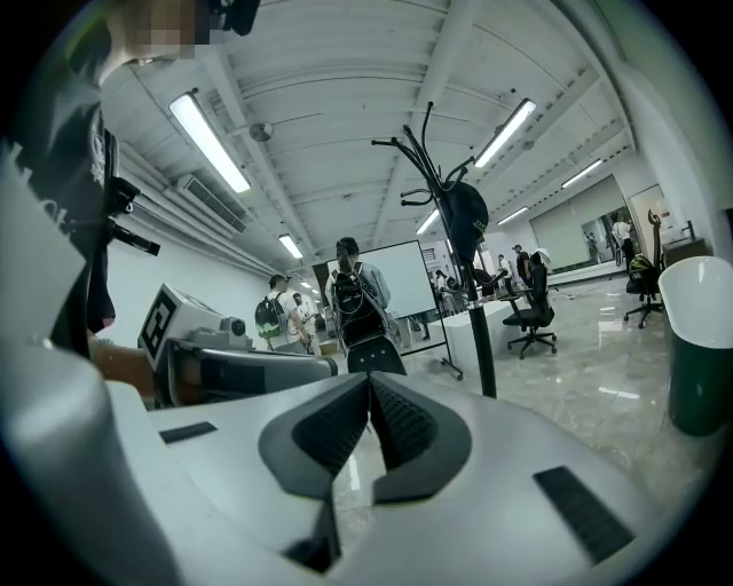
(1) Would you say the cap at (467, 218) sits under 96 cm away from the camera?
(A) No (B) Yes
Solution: (B)
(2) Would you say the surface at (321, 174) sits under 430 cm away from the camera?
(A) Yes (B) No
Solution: (A)
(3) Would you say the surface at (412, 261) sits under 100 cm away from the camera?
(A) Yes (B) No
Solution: (B)
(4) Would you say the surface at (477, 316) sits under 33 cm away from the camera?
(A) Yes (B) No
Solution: (B)
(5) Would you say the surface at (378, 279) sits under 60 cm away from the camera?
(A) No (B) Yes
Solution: (A)
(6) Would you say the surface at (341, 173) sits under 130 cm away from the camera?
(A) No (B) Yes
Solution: (A)
